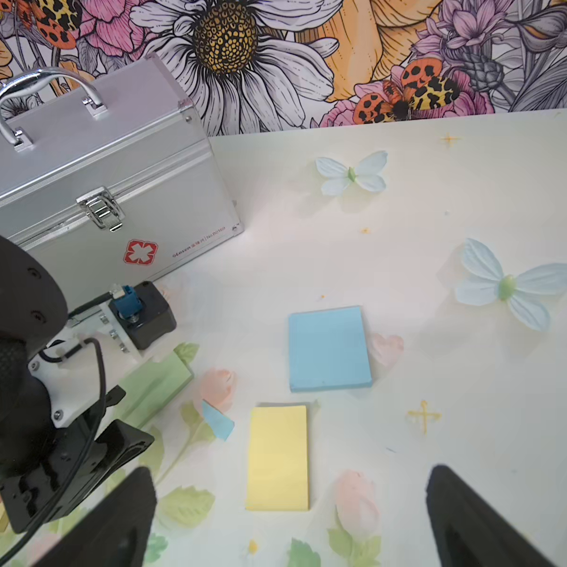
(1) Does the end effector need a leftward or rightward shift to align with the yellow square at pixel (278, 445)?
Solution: Left, as far as I can tell.
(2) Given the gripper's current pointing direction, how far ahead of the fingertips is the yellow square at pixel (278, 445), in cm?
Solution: About 13.5 cm, forward only.
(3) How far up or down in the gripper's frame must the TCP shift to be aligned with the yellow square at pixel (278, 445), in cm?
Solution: It's 15.0 cm down in the gripper's frame.
